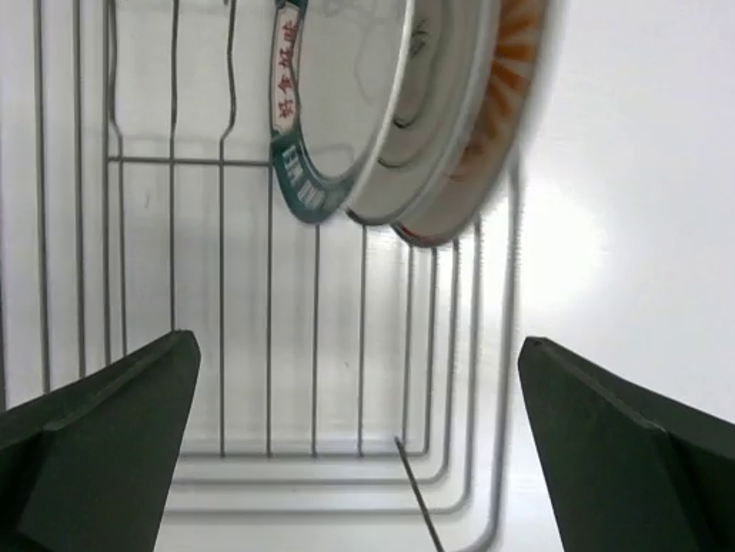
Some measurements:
Which has the larger depth value, the orange sunburst plate at (514,74) or pixel (376,442)?
A. the orange sunburst plate at (514,74) B. pixel (376,442)
B
What depth does the camera see pixel (107,159) at?
A. 72.0 centimetres B. 36.4 centimetres
B
Now find how far pixel (611,353) is from the orange sunburst plate at (514,74).
A. 27.0 centimetres B. 13.0 centimetres C. 9.0 centimetres D. 18.7 centimetres
A
Which has the larger distance to the camera, pixel (461,50) or pixel (9,103)?
A. pixel (9,103) B. pixel (461,50)
A
How distant is pixel (461,50) from pixel (9,103)?
A. 58.8 centimetres B. 29.9 centimetres C. 21.3 centimetres D. 41.9 centimetres
B
